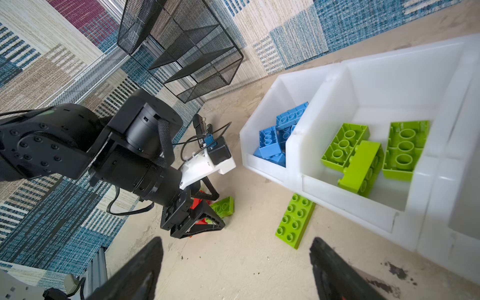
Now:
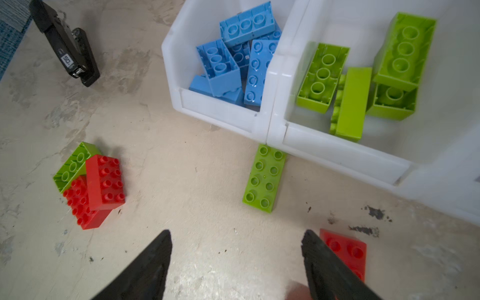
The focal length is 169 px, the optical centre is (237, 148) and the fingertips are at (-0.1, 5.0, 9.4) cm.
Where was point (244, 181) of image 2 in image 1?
[280, 220]
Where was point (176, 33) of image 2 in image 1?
[249, 124]
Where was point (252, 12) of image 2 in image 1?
[297, 109]
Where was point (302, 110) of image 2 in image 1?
[330, 170]
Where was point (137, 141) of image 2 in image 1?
[222, 186]
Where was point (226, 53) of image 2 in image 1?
[275, 133]
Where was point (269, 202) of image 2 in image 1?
[293, 237]
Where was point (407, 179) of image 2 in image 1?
[395, 225]
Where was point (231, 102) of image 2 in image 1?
[275, 162]
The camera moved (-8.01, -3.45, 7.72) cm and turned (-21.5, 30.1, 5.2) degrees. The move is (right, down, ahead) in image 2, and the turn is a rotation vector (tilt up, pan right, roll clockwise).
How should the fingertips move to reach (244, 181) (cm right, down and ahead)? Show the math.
Same point in image 1: (280, 220)
Lens distortion: small
Without the rotation = (280, 220) rotated by (21.5, -30.1, -5.2) degrees = (191, 152)
Disparity in x = 191 − 244 = -53 px
Pixels from centre = 191 − 237 = -46 px
Depth = (focal length × move right − pixels from centre × move ahead) ÷ disparity = (169 × (-8.01) − (-46) × 7.72) ÷ (-53) = (-1353.69 − (-355.12)) ÷ (-53) = -998.57 ÷ (-53) = 18.8 cm
Right of the camera ≈ 0.8 cm
Down from the camera ≈ 3.5 cm
Offset = (right, down, depth) − fingertips = (0.8, 3.5, 18.8) − (-0.1, 5.0, 9.4) = (0.9, -1.5, 9.4) cm
If I closed now, would that point be between the fingertips? no
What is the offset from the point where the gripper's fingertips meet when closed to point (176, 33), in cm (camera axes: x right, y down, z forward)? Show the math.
Same point in image 1: (249, 124)
Lens distortion: small
Without the rotation = (249, 124) rotated by (21.5, -30.1, -5.2) degrees = (141, 46)
Disparity in x = 141 − 176 = -35 px
Pixels from centre = 141 − 237 = -96 px
Depth = (focal length × move right − pixels from centre × move ahead) ÷ disparity = (169 × (-8.01) − (-96) × 7.72) ÷ (-35) = (-1353.69 − (-741.12)) ÷ (-35) = -612.57 ÷ (-35) = 17.5 cm
Right of the camera ≈ -6.3 cm
Down from the camera ≈ -11.1 cm
Offset = (right, down, depth) − fingertips = (-6.3, -11.1, 17.5) − (-0.1, 5.0, 9.4) = (-6.2, -16.1, 8.1) cm
If I closed now, would that point be between the fingertips? no
